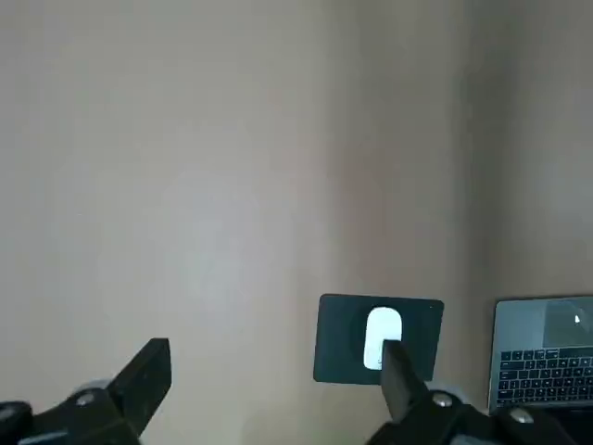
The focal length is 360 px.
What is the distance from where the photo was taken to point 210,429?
63.8cm

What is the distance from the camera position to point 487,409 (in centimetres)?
63.1

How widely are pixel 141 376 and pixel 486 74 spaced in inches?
23.27

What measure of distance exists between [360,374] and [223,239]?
32.8 centimetres

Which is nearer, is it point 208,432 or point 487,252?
point 487,252

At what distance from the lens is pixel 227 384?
619mm

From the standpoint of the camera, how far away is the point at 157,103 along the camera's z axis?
527 mm

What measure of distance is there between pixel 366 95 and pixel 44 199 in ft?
1.694

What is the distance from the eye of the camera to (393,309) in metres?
0.589

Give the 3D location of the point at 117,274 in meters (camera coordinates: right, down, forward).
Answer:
(-0.292, 0.076, 0.578)

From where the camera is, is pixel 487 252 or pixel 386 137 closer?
pixel 386 137

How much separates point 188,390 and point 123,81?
1.679ft

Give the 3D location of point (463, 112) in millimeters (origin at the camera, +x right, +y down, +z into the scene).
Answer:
(248, -172, 534)

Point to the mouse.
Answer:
[382,336]

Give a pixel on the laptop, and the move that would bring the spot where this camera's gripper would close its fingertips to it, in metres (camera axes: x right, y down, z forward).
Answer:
(544, 353), offset (0.429, 0.165, 0.452)

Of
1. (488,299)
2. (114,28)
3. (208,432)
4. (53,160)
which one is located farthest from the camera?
(208,432)

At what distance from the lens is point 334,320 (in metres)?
0.597

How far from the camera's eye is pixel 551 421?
86mm

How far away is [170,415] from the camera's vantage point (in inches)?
24.85
